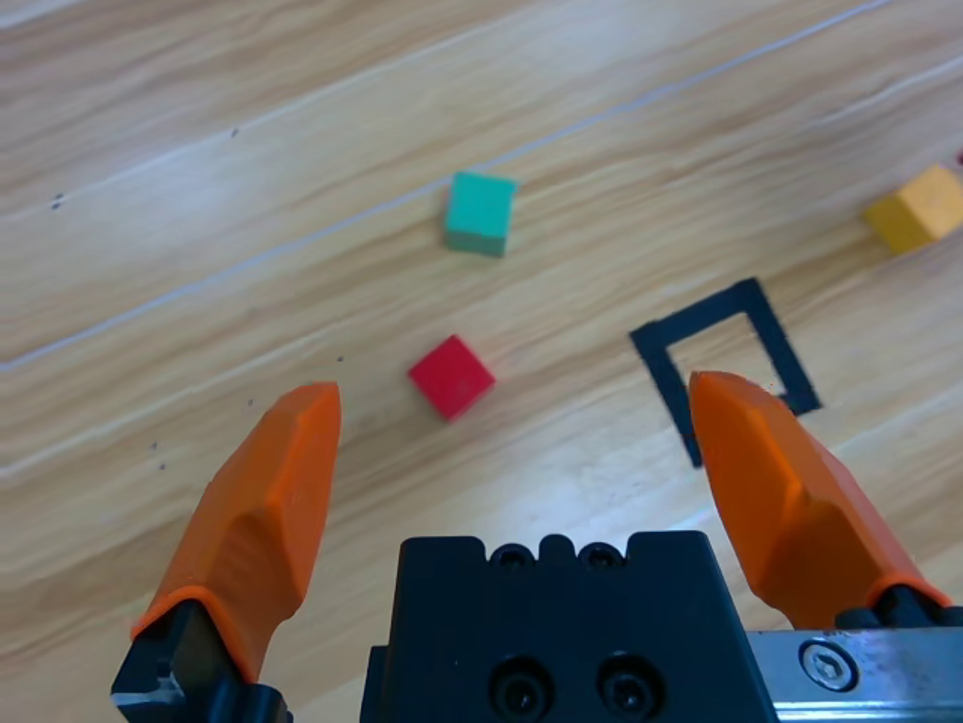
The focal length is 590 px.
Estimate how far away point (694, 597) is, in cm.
7.2
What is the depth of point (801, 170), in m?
0.43
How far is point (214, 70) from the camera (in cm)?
43.6
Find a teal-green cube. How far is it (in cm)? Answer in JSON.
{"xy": [479, 204], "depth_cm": 38.1}
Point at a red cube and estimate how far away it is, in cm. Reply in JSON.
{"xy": [449, 375], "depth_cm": 36.5}
